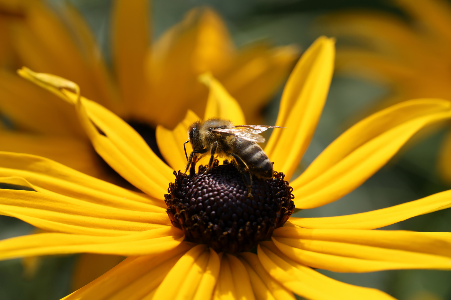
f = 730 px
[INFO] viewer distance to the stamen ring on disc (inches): 4.0
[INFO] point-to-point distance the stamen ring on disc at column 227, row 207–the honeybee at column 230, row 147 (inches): 0.5
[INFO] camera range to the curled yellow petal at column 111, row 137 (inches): 4.3
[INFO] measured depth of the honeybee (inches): 4.3
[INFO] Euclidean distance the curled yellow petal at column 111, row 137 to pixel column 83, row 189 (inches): 0.4
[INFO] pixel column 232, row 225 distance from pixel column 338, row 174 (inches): 0.8
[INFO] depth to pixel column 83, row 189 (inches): 4.0
